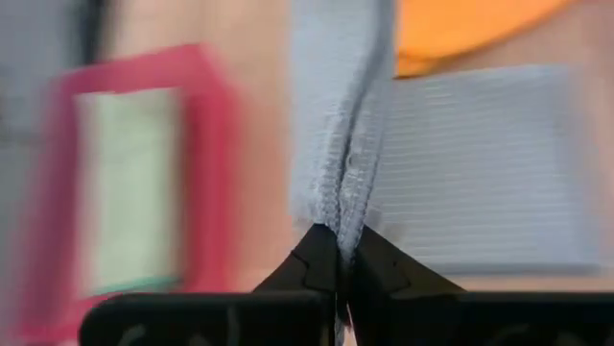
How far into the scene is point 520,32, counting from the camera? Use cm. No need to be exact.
I'd say 27 cm.
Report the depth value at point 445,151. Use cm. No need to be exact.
Roughly 27 cm.
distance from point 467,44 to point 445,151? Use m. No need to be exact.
It comes to 0.10 m.
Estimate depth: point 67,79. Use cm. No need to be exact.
Looks like 32 cm.
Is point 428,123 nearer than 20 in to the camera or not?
yes
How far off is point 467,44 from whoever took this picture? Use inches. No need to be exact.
The camera is 11 in from point 467,44.
